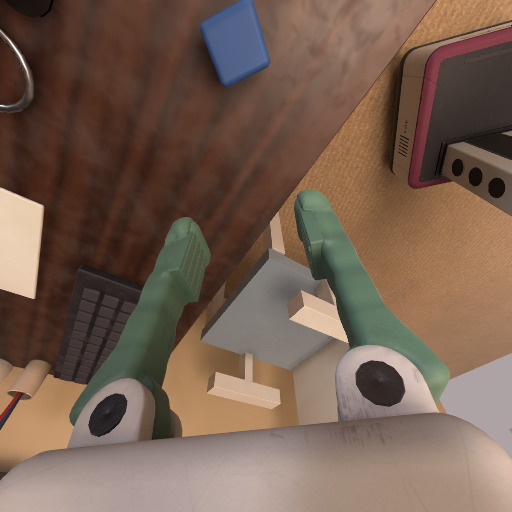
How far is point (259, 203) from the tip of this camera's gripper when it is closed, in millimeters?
277

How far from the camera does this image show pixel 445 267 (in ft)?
4.893

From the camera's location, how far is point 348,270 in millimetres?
83

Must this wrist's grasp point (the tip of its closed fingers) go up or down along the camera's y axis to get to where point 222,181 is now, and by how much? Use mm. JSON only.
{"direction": "up", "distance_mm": 100}

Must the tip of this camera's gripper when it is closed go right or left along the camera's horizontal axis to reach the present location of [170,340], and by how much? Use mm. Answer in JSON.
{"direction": "left", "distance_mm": 29}

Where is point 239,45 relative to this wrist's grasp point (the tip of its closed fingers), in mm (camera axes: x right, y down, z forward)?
(-12, -189, 104)

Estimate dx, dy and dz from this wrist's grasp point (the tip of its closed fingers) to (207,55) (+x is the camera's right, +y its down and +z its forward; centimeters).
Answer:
(-5.3, -21.8, 15.1)

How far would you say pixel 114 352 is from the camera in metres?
0.078

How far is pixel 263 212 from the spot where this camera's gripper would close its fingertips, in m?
0.284

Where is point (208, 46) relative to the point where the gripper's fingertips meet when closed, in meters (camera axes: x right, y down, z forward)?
(-0.043, -0.189, 0.105)

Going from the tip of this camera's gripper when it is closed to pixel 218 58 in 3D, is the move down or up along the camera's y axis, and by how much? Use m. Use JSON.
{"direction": "up", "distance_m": 0.181}

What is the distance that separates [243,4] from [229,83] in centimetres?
6.1

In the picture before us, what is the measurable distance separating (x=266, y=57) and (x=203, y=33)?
2.47 inches

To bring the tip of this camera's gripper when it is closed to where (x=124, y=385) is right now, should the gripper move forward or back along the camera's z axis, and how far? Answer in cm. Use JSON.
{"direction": "back", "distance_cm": 7.0}

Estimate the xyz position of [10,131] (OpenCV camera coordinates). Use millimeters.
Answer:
(-333, -169, 334)

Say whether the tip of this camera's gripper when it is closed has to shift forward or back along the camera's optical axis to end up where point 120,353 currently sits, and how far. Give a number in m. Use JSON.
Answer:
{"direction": "back", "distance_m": 0.058}

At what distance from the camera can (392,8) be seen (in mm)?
263

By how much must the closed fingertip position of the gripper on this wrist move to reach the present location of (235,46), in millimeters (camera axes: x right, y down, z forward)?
(-16, -189, 104)

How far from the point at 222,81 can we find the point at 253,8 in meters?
0.063

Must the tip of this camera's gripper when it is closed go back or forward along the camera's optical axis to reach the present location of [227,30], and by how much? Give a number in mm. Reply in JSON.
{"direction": "forward", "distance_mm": 97}
